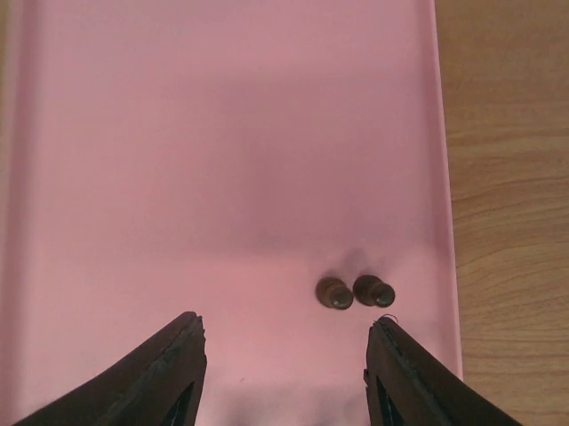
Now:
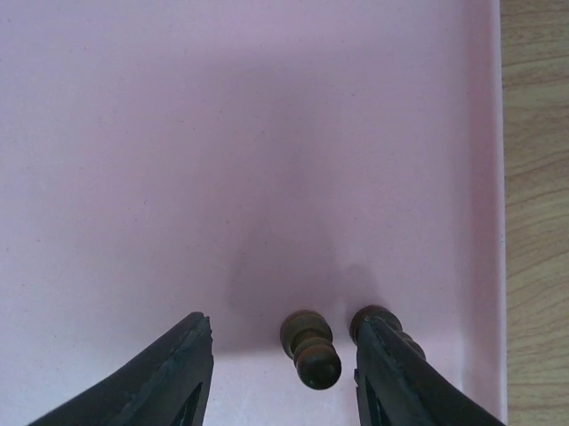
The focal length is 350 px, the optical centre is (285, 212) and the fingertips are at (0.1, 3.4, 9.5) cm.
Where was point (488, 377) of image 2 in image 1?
[449, 325]
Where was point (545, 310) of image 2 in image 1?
[490, 288]
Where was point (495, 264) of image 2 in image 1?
[449, 249]
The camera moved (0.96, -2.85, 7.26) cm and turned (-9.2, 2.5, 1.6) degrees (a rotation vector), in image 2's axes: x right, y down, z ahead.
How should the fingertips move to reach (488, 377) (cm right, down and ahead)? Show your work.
Match in image 1: (449, 325)
Lens distortion: small
Without the rotation = (449, 325) rotated by (9.2, -2.5, -1.6) degrees = (427, 260)
Shift in y = 260 − 377 = -117 px
Pixels from centre = 260 − 212 = 48 px
Depth = (focal length × move down − pixels from centre × move ahead) / shift = (350 × (-2.85) − 48 × 7.26) / (-117) = (-997.5 − 348.48) / (-117) = -1345.98 / (-117) = 11.5 cm
Right of the camera ≈ 6.8 cm
Down from the camera ≈ 5.5 cm
From the fingertips = (right, down, depth) − fingertips = (6.8, 5.5, 11.5) − (0.1, 3.4, 9.5) = (6.7, 2.1, 2.0) cm
Would closing now pinch that exact spot? no
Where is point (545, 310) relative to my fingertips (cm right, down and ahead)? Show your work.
Match in image 1: (490, 288)
Lens distortion: small
Without the rotation = (490, 288) rotated by (9.2, -2.5, -1.6) degrees = (467, 224)
Shift in y = 224 − 310 = -86 px
Pixels from centre = 224 − 212 = 12 px
Depth = (focal length × move down − pixels from centre × move ahead) / shift = (350 × (-2.85) − 12 × 7.26) / (-86) = (-997.5 − 87.12) / (-86) = -1084.62 / (-86) = 12.6 cm
Right of the camera ≈ 9.5 cm
Down from the camera ≈ 3.6 cm
From the fingertips = (right, down, depth) − fingertips = (9.5, 3.6, 12.6) − (0.1, 3.4, 9.5) = (9.4, 0.2, 3.1) cm
Would closing now pinch that exact spot? no
